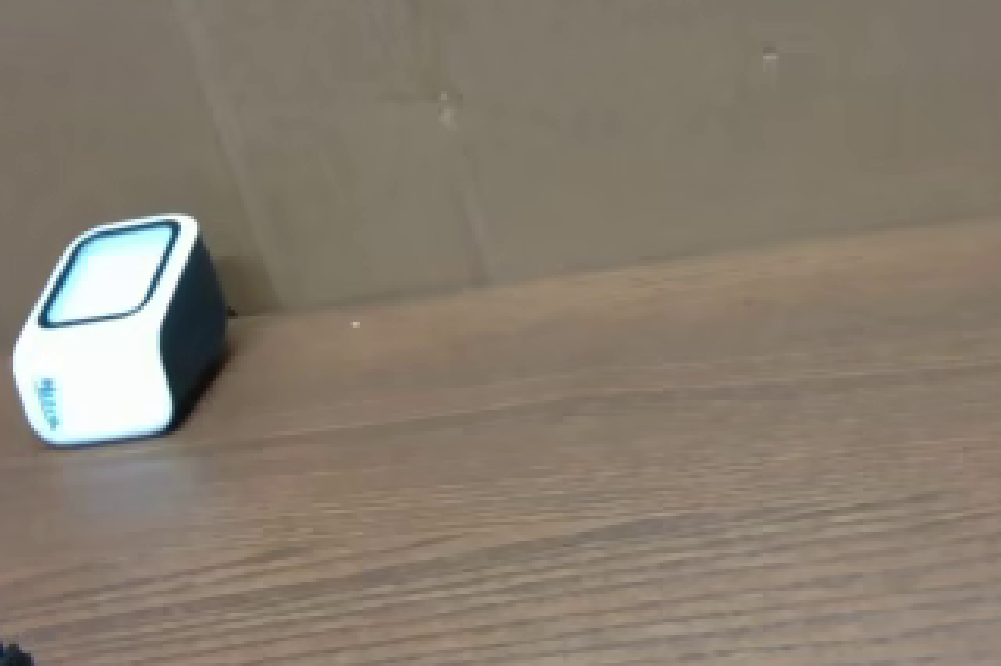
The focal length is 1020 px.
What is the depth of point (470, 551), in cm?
41.3
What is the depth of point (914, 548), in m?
0.362
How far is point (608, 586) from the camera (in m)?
0.378
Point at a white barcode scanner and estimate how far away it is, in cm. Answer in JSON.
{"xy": [120, 348], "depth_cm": 54.3}
